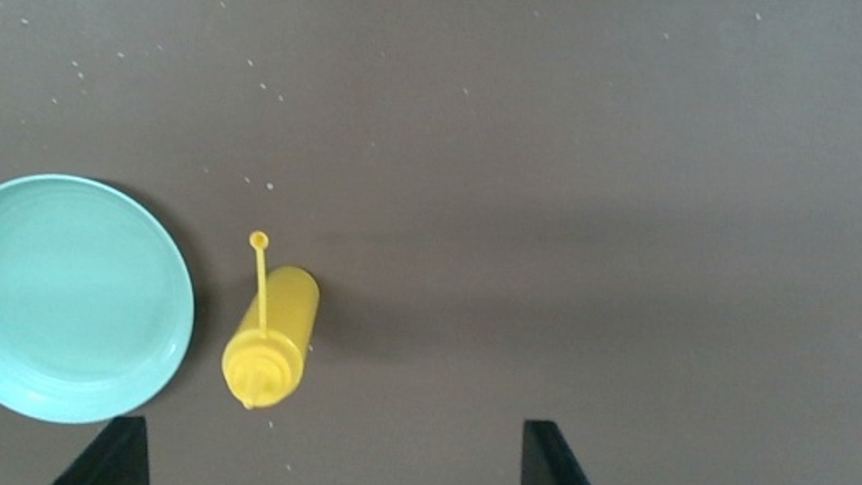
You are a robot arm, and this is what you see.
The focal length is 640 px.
sideways alignment to the mint-green plate at (65, 305) (m):
left 0.240
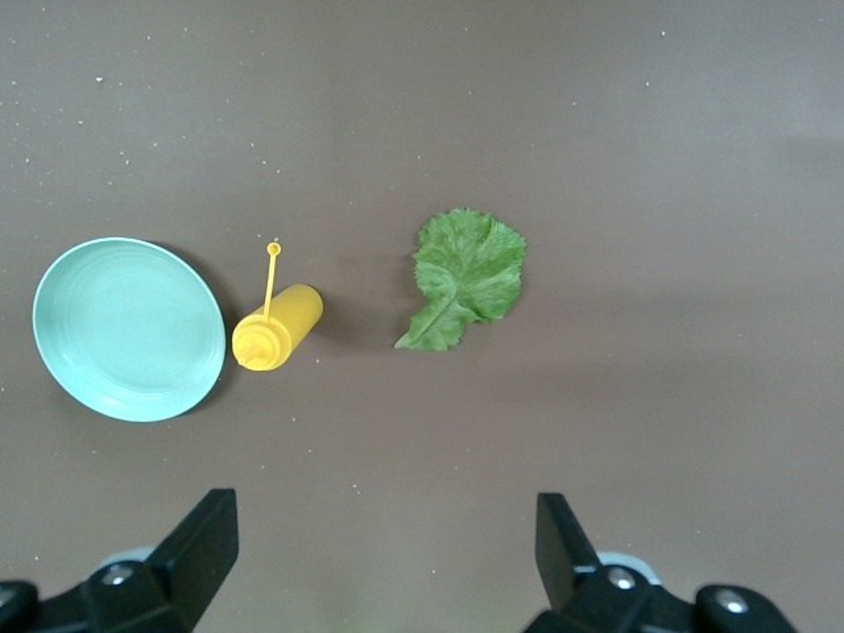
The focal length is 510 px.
sideways alignment to the green lettuce leaf at (470, 256) (m):
right 0.060
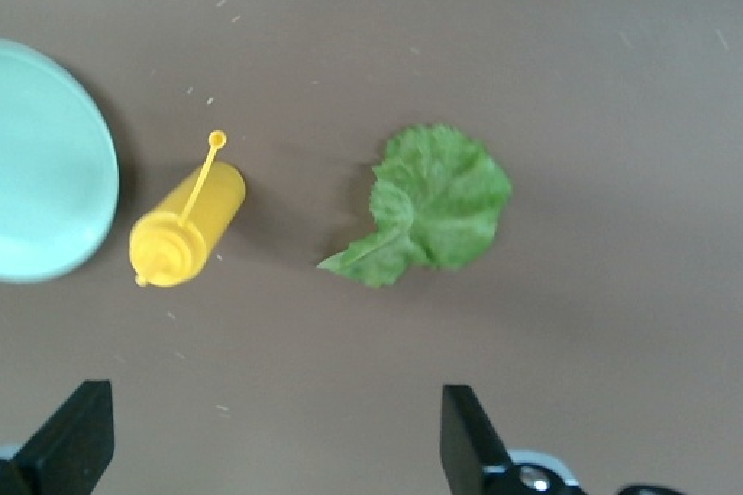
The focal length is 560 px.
sideways alignment to the yellow squeeze bottle at (173, 240) (m):
left 0.074
